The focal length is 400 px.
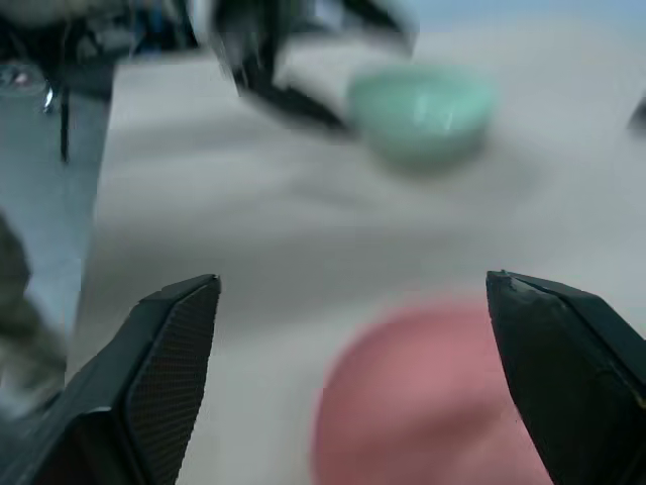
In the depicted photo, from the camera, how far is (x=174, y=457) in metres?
0.071

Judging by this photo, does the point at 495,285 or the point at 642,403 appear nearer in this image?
the point at 642,403

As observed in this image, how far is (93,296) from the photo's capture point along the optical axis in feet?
0.876

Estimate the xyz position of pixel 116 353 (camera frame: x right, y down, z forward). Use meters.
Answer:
(-0.033, 0.018, 0.065)

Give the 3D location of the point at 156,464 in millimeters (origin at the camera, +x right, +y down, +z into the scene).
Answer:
(-26, 36, 64)

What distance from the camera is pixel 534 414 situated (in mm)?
77

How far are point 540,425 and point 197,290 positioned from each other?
74mm

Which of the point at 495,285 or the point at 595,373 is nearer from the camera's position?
the point at 595,373

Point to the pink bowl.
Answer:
(434, 403)

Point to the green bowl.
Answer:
[423, 110]

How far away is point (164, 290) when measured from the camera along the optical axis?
91mm

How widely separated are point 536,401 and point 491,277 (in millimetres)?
36

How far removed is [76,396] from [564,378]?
0.259 ft

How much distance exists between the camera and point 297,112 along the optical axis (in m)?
0.226

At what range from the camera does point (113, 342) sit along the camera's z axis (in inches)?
2.73

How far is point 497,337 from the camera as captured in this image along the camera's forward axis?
98 millimetres

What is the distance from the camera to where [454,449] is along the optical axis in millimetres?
174

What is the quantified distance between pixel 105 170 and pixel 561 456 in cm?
40.1
